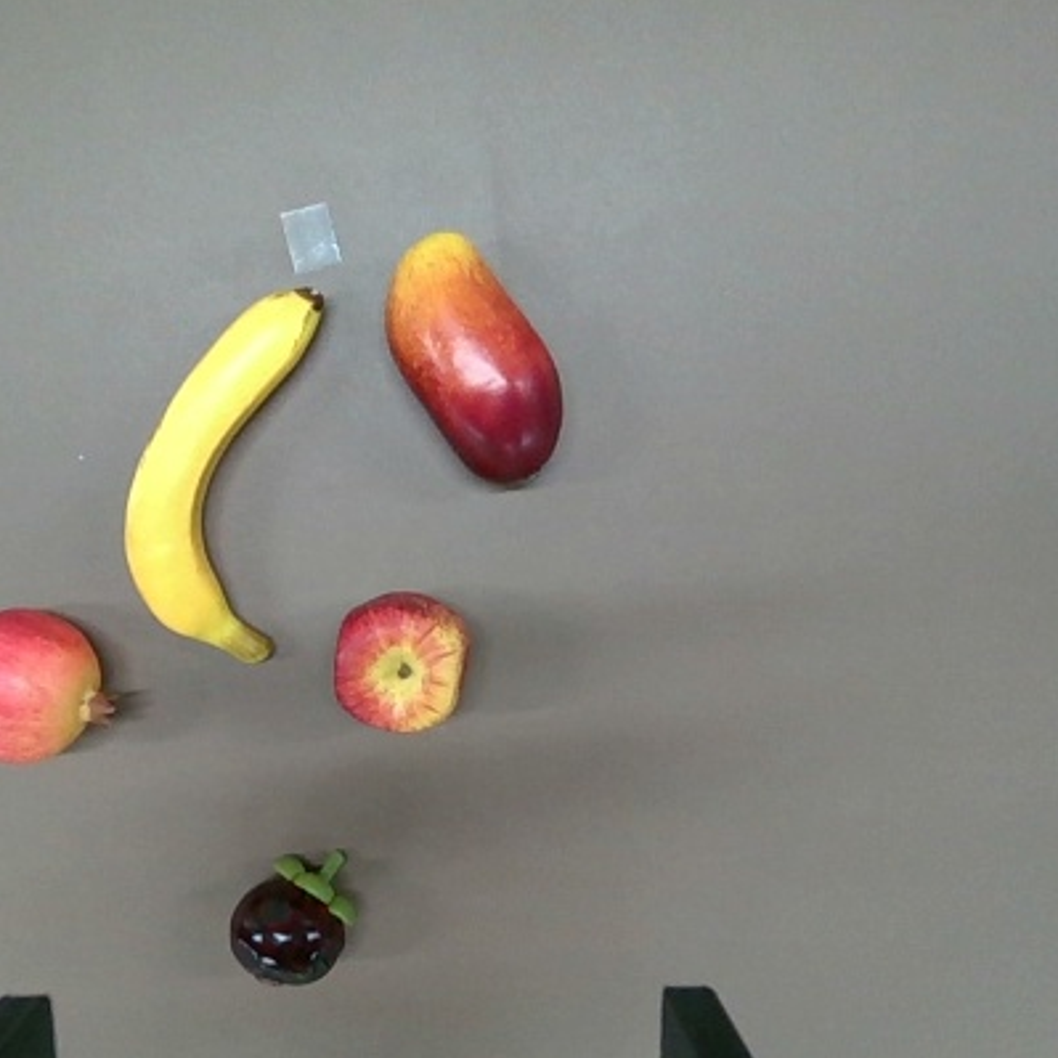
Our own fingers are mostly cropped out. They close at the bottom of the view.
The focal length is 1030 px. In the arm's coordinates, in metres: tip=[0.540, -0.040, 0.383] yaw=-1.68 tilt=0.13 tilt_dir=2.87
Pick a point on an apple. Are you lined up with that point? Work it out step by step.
Apple: pixel (401, 664)
Spot straight below the gripper: (422, 604)
Offset right in the picture ≈ -0.010 m
Offset up in the picture ≈ -0.026 m
Picture right, in the arm's axes = (cos(yaw), sin(yaw)) = (cos(-1.68), sin(-1.68)) = (-0.109, -0.994)
Picture up, in the arm's axes = (-sin(yaw), cos(yaw)) = (0.994, -0.109)
Move = offset right × picture right + offset up × picture up = -0.010 × (-0.109, -0.994) + (-0.026) × (0.994, -0.109) = (-0.025, 0.013) m
Goal = tip + move = (0.540, -0.040) + (-0.025, 0.013) = (0.515, -0.027) m
Length of the move = √((-0.025)² + 0.013²) = 0.028 m
Lined up (within 0.02 m)? 0.028 ≥ 0.02, so no
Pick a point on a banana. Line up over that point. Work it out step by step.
Banana: pixel (168, 497)
Spot straight below the gripper: (422, 604)
Offset right in the picture ≈ -0.123 m
Offset up in the picture ≈ 0.054 m
Picture right, in the arm's axes = (cos(yaw), sin(yaw)) = (cos(-1.68), sin(-1.68)) = (-0.109, -0.994)
Picture up, in the arm's axes = (-sin(yaw), cos(yaw)) = (0.994, -0.109)
Move = offset right × picture right + offset up × picture up = -0.123 × (-0.109, -0.994) + 0.054 × (0.994, -0.109) = (0.067, 0.116) m
Goal = tip + move = (0.540, -0.040) + (0.067, 0.116) = (0.607, 0.076) m
Length of the move = √(0.067² + 0.116²) = 0.134 m
Lined up already (within 0.02 m)? 0.134 ≥ 0.02, so no
